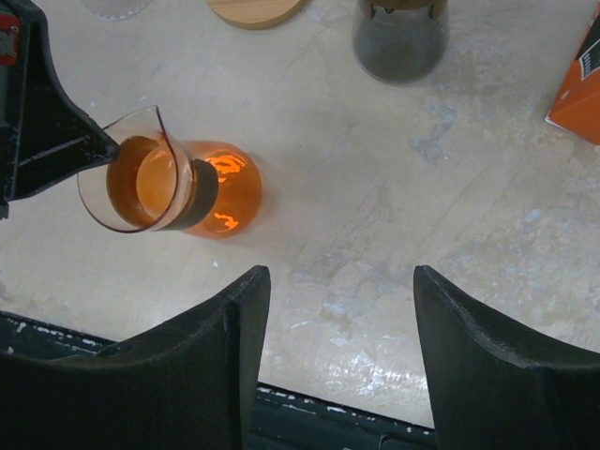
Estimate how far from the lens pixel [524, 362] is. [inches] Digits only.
2.3
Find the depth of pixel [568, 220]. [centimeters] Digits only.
33.6
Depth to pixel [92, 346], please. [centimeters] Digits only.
42.0
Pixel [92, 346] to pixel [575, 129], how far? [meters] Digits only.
0.496
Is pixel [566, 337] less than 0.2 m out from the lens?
No
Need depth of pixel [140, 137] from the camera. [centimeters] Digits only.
28.1
